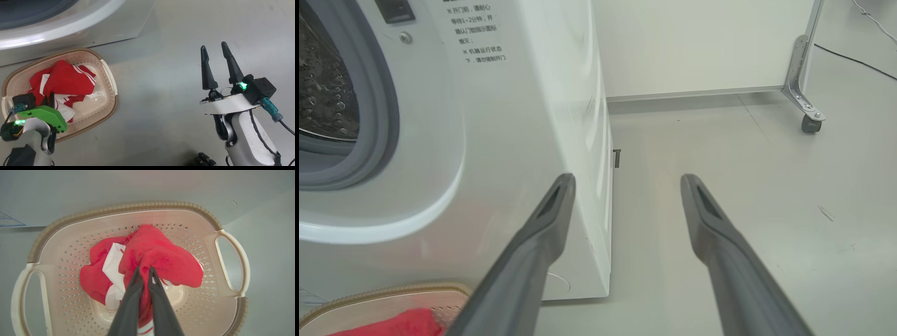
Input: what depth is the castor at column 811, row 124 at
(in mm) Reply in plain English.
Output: Relative to the camera, the castor at column 811, row 124 sits at a depth of 693 millimetres.
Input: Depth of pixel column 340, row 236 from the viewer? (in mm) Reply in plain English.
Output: Pixel column 340, row 236 is at a depth of 348 millimetres.
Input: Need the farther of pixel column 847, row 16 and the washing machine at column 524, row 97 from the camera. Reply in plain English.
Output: Between pixel column 847, row 16 and the washing machine at column 524, row 97, the more distant from the lens is pixel column 847, row 16.
